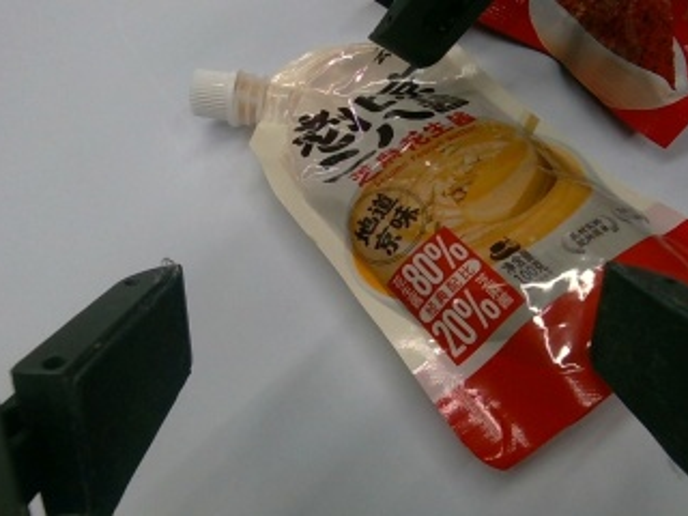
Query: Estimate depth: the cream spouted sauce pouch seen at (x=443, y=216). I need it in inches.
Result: That's 5.1 inches.
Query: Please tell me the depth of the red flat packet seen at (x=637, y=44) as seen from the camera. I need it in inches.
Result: That's 6.0 inches.
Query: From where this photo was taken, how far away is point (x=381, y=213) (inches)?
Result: It's about 5.4 inches away.
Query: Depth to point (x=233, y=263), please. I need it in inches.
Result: About 6.0 inches from the camera.
